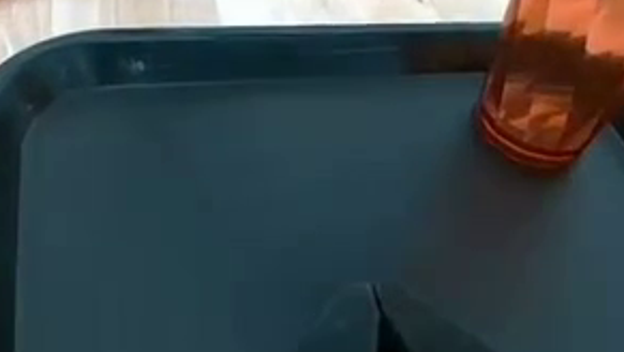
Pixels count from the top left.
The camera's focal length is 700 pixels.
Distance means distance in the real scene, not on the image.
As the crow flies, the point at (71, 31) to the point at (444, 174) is 8.3 inches.
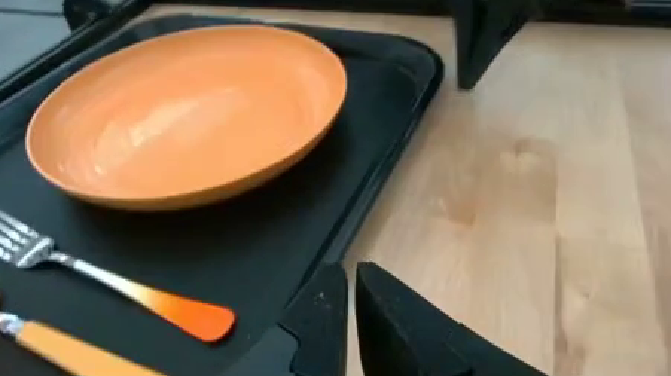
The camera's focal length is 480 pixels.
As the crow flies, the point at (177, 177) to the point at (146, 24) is 12.2 inches.
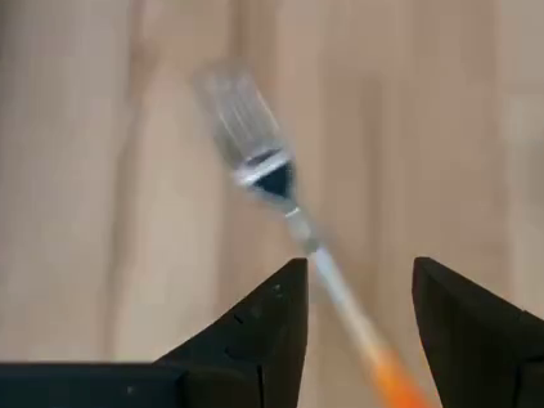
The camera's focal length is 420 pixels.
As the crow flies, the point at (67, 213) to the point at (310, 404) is 5.4 inches.
